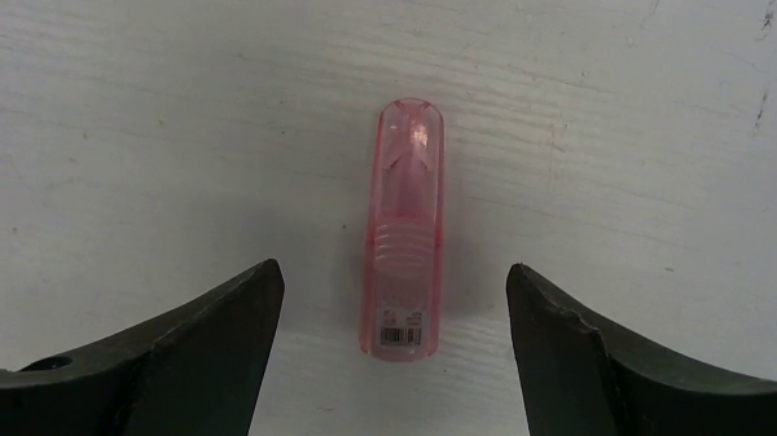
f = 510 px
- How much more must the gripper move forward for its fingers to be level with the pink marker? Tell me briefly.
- 15 millimeters ahead.
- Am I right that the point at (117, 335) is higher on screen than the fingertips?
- No.
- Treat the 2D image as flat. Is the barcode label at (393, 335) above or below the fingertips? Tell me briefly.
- The barcode label at (393, 335) appears below the fingertips in the 2D image.
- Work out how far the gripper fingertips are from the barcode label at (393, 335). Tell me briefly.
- approx 26 millimeters
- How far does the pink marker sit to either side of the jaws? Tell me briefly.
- 3 millimeters to the right, approximately.
